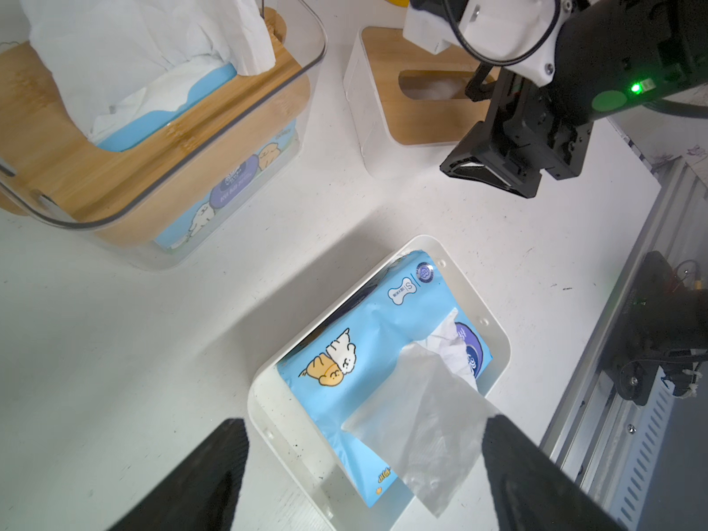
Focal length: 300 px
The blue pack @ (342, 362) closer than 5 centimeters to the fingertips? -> no
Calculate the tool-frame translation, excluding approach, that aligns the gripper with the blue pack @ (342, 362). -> 1.6 centimeters to the left; 5.1 centimeters down
